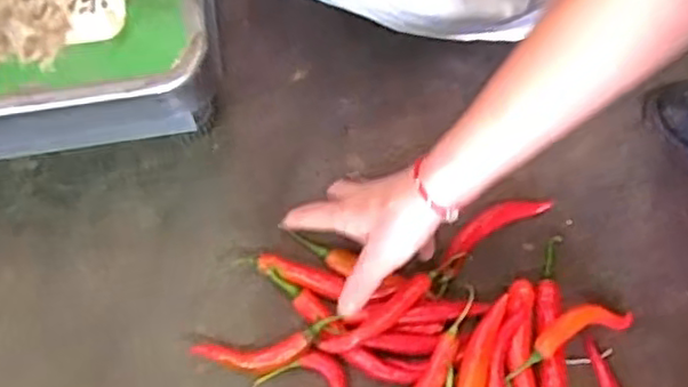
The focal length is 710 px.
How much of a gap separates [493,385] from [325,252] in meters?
0.172

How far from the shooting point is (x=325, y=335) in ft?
1.805

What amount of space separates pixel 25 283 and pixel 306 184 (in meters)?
0.252

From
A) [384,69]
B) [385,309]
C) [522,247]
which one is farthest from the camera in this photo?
[384,69]

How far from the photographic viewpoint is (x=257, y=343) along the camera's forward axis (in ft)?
1.887

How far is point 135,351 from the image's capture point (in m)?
0.577

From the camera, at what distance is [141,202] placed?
0.632 m

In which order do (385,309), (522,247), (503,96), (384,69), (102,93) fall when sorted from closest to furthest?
(503,96), (102,93), (385,309), (522,247), (384,69)

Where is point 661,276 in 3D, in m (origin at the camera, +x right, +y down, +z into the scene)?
(0.268, 0.071, 0.598)

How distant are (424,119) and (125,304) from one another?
12.19 inches

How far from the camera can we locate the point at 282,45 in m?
0.687

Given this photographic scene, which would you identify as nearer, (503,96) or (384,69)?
(503,96)

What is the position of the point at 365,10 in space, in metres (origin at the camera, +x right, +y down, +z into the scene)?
(0.018, -0.156, 0.609)

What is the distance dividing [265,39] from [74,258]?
0.268 m

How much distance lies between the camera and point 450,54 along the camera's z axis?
677 millimetres

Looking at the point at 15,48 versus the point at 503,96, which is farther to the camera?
the point at 15,48

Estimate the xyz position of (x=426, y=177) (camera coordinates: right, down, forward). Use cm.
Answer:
(5.4, -1.0, 46.5)

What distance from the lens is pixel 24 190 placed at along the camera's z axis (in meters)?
0.634

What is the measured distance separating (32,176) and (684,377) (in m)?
0.581

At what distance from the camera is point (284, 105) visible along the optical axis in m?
0.665

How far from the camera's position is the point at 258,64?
679mm

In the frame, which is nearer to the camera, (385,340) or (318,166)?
(385,340)

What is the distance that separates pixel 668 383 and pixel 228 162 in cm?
41.5
